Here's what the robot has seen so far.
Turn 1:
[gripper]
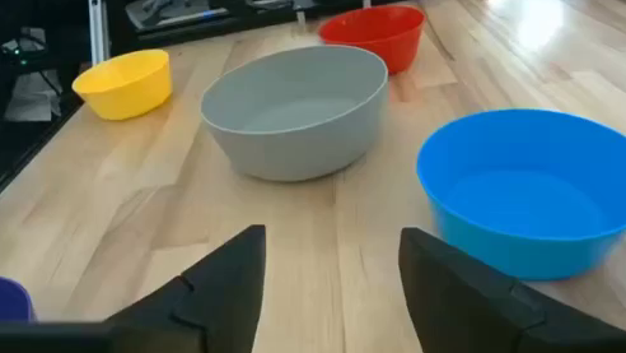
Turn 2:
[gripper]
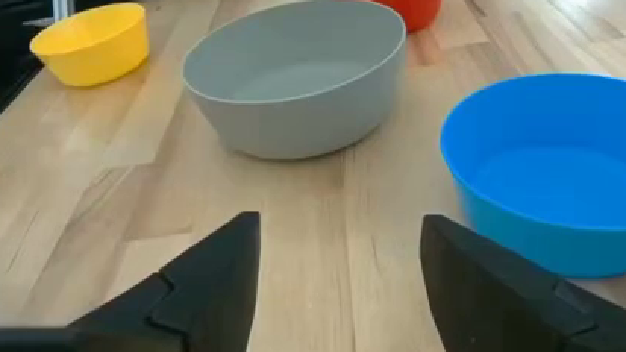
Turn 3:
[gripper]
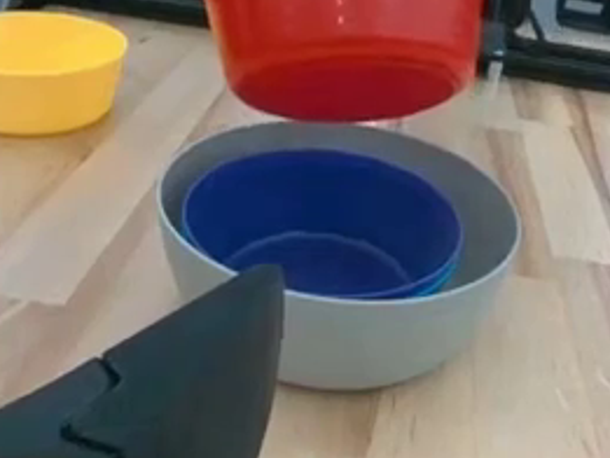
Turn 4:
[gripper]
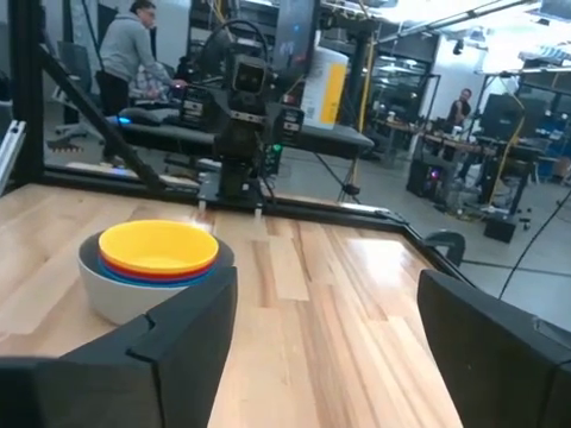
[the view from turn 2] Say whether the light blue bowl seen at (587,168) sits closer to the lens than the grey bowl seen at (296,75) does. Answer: yes
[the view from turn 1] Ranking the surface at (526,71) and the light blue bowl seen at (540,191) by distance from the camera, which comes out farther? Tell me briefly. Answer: Farther: the surface at (526,71)
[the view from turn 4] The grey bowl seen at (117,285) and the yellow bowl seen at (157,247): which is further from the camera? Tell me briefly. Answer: The yellow bowl, by depth.
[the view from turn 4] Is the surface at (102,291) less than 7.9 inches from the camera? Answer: no
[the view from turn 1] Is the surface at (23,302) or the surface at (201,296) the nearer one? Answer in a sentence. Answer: It looks like the surface at (201,296) is nearer.
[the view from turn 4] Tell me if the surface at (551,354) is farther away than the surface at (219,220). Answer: no
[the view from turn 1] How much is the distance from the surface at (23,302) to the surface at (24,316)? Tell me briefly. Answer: Looks like 0.3 inches.
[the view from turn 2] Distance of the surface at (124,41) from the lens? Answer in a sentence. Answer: It's roughly 18.6 inches from the lens.
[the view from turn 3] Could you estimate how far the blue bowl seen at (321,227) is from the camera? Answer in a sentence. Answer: The blue bowl seen at (321,227) sits about 15.2 inches away.
